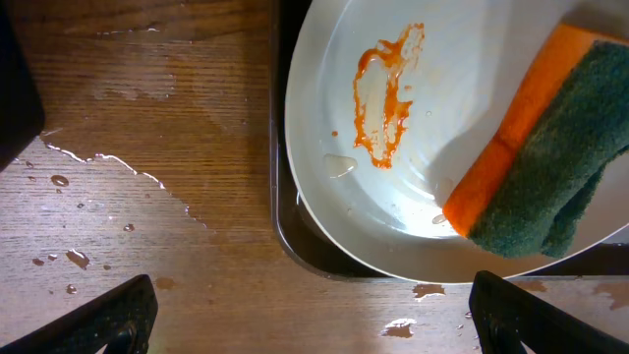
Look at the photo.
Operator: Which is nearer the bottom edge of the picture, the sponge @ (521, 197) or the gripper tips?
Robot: The gripper tips are nearer the bottom of the picture than the sponge @ (521, 197).
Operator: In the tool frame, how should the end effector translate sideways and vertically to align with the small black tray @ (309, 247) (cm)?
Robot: You'd move 0.3 cm to the left and 3.9 cm down.
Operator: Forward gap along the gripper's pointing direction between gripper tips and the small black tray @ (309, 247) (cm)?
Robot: Roughly 7.0 cm.
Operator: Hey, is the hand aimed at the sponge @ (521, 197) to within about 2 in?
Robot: no
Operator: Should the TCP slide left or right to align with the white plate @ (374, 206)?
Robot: Right, judging by the image.
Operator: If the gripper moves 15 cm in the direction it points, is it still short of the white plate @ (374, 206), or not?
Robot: no
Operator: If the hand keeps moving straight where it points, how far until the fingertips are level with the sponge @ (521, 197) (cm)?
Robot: 4.9 cm or so.
